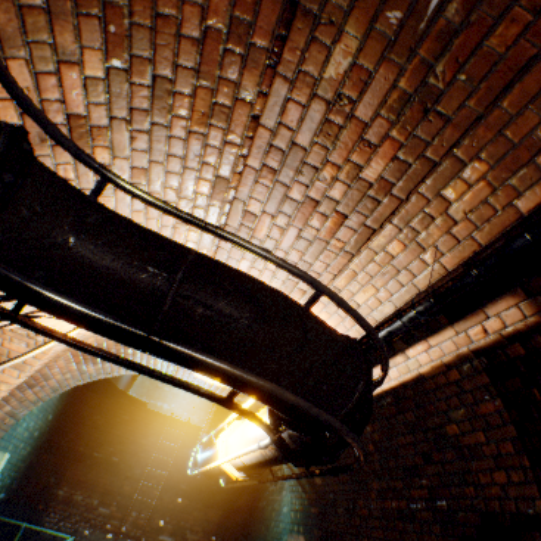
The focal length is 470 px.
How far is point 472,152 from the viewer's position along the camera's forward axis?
6.93 feet

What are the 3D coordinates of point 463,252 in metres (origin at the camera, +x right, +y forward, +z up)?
(1.09, 2.53, 0.09)

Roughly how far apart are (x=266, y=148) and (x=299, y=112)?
323mm

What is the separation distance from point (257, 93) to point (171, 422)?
34.4 feet

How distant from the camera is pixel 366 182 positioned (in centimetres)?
240

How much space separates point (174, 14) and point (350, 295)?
2127 millimetres

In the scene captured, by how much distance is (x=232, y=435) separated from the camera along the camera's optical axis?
14.5 feet

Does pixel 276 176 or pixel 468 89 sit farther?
pixel 276 176

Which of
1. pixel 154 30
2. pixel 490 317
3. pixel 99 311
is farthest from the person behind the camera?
pixel 490 317

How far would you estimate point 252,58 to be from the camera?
218cm

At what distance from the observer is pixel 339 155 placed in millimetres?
2320

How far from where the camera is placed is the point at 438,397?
331 centimetres

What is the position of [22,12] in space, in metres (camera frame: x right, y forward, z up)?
(-0.88, 2.00, 0.93)

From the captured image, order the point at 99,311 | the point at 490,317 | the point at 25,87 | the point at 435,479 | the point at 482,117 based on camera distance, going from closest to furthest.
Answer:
the point at 99,311
the point at 482,117
the point at 25,87
the point at 490,317
the point at 435,479

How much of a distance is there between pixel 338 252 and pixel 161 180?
1150 mm

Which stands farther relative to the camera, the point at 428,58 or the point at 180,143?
the point at 180,143

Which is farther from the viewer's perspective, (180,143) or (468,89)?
(180,143)

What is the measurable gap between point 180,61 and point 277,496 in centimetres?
868

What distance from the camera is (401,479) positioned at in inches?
158

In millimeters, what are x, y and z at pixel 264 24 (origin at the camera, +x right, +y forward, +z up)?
(-3, 2034, 978)

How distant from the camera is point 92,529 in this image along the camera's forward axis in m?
10.2

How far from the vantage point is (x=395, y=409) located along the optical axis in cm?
388

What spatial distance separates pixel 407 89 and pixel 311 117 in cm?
47
